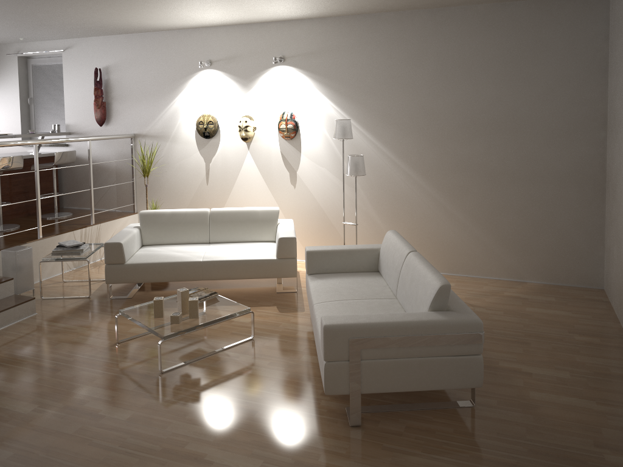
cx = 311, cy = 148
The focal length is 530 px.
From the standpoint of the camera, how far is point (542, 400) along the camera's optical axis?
3.18m

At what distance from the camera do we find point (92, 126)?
7255 millimetres

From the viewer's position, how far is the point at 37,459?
2.70m

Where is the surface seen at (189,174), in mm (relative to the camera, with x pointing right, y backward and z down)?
(-1543, -6740, 328)

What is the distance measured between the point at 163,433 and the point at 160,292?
7.93ft

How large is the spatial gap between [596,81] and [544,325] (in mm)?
2336

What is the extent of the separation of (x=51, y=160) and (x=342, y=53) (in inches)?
171

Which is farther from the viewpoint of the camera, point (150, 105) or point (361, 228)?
point (150, 105)

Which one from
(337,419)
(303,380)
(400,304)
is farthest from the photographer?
(400,304)

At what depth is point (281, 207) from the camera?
6304mm

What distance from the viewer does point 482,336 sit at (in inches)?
116

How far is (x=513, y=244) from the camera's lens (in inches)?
212

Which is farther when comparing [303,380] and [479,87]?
[479,87]

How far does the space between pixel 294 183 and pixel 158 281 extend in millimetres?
1961

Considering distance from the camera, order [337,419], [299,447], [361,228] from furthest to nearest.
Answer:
[361,228]
[337,419]
[299,447]

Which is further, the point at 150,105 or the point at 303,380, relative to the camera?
the point at 150,105

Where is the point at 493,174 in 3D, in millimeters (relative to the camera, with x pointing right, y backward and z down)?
(1854, -5420, 264)

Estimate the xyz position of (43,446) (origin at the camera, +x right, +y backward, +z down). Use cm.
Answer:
(-141, -280, 157)

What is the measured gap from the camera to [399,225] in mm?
5807

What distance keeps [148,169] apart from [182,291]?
2697 mm

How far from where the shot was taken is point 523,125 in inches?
208

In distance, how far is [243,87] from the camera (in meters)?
6.38

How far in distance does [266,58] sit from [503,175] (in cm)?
293
